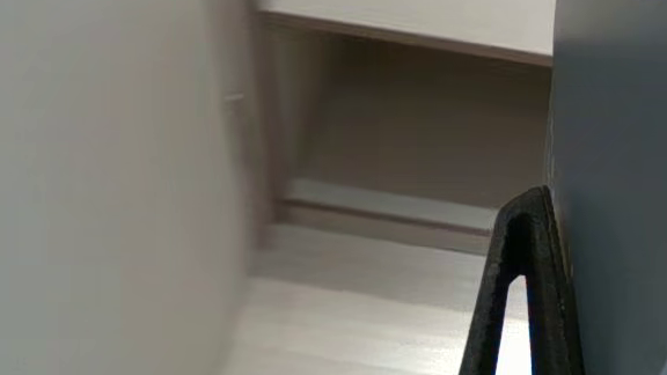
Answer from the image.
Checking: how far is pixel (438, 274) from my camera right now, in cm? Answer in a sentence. From the viewpoint of this photo, pixel (438, 274) is 113.3 cm away.
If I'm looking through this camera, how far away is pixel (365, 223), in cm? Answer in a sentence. Looking through the camera, pixel (365, 223) is about 117.3 cm away.
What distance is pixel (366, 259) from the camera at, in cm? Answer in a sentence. Pixel (366, 259) has a depth from the camera of 115.0 cm.
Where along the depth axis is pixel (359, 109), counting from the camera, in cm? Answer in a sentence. Seen from the camera, pixel (359, 109) lies at a depth of 131.8 cm.
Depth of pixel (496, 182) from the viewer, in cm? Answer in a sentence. From the viewpoint of this photo, pixel (496, 182) is 121.2 cm away.
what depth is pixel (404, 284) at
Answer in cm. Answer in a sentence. In camera coordinates, pixel (404, 284) has a depth of 112.2 cm.
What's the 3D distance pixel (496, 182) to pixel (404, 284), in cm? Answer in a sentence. Between pixel (496, 182) and pixel (404, 284), the distance is 23.8 cm.
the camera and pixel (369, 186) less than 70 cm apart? no
